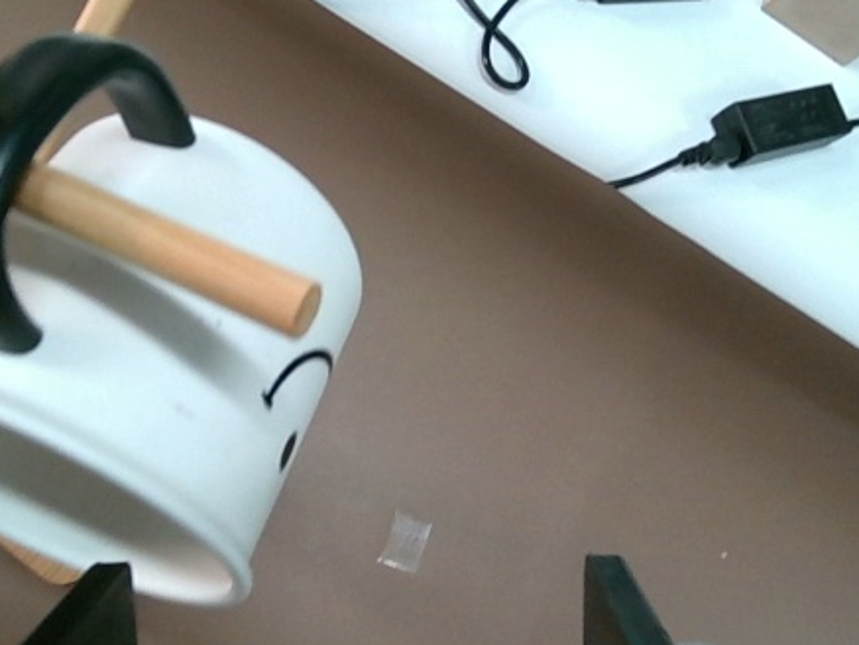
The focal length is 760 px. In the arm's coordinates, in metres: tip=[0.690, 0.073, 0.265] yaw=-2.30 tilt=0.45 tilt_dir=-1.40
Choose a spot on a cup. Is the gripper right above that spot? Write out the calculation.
Cup: pixel (136, 441)
Going straight down, the gripper lands at: (255, 525)
Gap right in the image ~ -0.047 m
Gap up in the image ~ 0.028 m
Image right, in the arm's axes = (cos(yaw), sin(yaw)) = (cos(-2.30), sin(-2.30)) = (-0.666, -0.746)
Image up, in the arm's axes = (-sin(yaw), cos(yaw)) = (0.746, -0.666)
Move = gap right * image right + gap up * image up = -0.047 * (-0.666, -0.746) + 0.028 * (0.746, -0.666) = (0.052, 0.016) m
Target = tip + move = (0.690, 0.073) + (0.052, 0.016) = (0.742, 0.089) m
Distance to move = sqrt(0.052**2 + 0.016**2) = 0.054 m
Lined up (within 0.02 m)? 0.054 >= 0.02, so no
